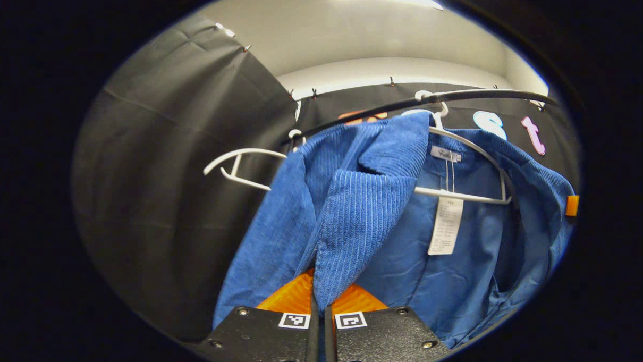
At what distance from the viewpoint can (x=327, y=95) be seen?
1.051m

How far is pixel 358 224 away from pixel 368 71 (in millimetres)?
2213

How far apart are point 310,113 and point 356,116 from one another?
2.848ft

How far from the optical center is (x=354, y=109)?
89.4cm

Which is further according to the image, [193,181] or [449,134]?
[193,181]

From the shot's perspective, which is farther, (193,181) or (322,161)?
(193,181)

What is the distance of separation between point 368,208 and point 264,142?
84.9cm

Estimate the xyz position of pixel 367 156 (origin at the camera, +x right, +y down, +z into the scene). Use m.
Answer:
(0.043, -0.026, 0.151)

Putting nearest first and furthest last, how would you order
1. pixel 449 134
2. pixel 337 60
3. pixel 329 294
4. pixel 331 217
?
pixel 329 294, pixel 331 217, pixel 449 134, pixel 337 60

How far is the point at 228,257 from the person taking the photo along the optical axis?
580 millimetres

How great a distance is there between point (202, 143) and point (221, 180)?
18.8cm

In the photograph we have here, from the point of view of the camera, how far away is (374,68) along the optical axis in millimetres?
1569

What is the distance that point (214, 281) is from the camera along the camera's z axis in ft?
1.565

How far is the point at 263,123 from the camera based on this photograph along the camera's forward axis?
2.728ft

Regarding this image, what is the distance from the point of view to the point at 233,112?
634mm

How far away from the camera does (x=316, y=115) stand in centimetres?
102.5

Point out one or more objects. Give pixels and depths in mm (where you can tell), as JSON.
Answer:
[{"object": "white paper tag", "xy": [446, 226]}, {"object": "black rail", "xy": [463, 96]}, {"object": "blue corduroy jacket", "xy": [356, 216], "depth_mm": 114}, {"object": "white hanger", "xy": [471, 151]}]

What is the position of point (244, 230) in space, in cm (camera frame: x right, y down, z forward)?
(-35.6, 25.7, 69.7)
